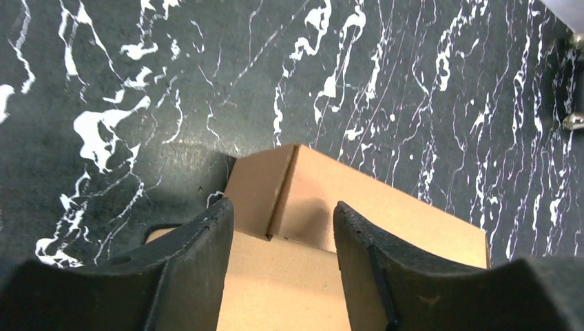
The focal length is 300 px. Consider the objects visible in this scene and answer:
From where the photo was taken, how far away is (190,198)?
8.62 inches

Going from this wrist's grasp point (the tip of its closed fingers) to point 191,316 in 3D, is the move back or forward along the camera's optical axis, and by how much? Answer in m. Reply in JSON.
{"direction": "back", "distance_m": 0.064}

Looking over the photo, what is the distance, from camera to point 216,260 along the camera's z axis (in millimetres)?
113

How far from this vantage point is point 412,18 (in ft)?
1.034

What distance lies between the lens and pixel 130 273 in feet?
0.175

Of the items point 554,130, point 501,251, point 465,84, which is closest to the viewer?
point 465,84

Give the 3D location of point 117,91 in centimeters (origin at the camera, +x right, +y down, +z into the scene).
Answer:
(-11.3, -5.1, 19.7)

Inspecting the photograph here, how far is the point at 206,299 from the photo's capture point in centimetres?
10.1

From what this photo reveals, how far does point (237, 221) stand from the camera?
7.19 inches

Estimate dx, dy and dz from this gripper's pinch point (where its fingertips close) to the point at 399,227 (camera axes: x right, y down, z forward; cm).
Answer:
(7.0, 1.8, 3.0)

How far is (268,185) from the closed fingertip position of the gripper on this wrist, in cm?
1.7

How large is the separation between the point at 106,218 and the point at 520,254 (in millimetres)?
511

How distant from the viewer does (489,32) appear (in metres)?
0.377

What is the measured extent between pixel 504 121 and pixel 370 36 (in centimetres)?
24.3

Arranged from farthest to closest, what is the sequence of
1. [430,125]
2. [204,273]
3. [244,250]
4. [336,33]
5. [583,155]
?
[583,155] > [430,125] > [336,33] > [244,250] > [204,273]

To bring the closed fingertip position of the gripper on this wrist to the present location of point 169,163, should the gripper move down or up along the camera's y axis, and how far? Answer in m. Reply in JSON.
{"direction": "up", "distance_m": 0.021}

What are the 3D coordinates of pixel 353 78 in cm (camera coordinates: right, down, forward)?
(6.4, -8.5, 28.3)

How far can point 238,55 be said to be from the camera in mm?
233

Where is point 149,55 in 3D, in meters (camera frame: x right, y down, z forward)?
(-0.095, -0.078, 0.205)

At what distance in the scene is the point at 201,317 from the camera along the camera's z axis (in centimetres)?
9.5

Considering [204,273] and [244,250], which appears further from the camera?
[244,250]

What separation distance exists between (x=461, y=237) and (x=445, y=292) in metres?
0.195

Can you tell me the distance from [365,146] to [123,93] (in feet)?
0.688

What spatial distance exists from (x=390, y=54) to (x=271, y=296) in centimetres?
26.0

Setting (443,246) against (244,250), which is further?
(244,250)

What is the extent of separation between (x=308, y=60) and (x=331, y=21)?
0.046m

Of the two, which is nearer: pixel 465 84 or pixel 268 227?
pixel 268 227
